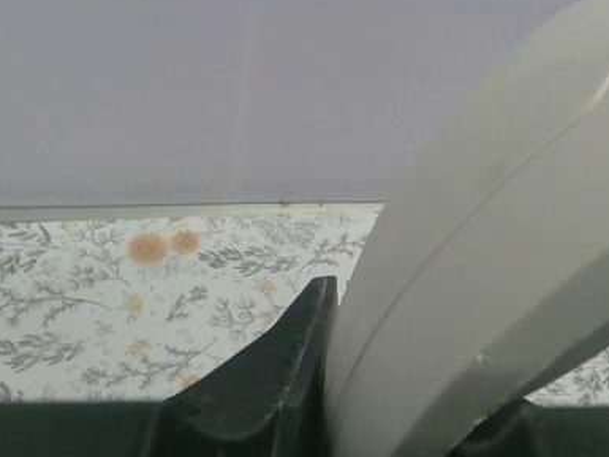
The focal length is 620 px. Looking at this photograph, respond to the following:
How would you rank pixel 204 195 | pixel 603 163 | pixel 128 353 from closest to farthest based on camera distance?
1. pixel 603 163
2. pixel 128 353
3. pixel 204 195

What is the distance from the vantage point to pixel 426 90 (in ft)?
2.10

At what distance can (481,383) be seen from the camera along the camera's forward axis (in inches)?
2.45

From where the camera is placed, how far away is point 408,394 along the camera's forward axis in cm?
6.7

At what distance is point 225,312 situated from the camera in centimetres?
67.0

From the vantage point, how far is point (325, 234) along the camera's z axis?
2.427 ft

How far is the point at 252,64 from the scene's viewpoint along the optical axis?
589 mm

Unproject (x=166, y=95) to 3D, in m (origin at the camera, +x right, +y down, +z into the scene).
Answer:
(-0.131, -0.128, 0.612)

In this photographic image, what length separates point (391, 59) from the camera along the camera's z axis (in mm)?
601

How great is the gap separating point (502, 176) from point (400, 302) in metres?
0.02

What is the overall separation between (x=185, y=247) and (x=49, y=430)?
2.222ft

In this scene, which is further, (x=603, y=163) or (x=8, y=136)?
(x=8, y=136)

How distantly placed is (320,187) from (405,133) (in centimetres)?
13.0

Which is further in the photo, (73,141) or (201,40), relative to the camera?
(73,141)

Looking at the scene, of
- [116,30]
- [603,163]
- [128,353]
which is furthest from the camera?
[128,353]

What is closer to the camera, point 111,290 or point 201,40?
point 201,40

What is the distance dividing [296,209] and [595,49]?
0.69 m

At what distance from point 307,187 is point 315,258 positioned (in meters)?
0.09

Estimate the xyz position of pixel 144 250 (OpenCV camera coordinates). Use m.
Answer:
(-0.172, 0.024, 0.694)

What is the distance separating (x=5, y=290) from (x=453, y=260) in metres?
0.66

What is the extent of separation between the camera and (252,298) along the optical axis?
68.2cm

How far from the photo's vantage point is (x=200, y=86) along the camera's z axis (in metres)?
0.61

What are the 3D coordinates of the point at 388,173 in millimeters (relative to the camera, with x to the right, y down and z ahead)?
(103, -68, 754)
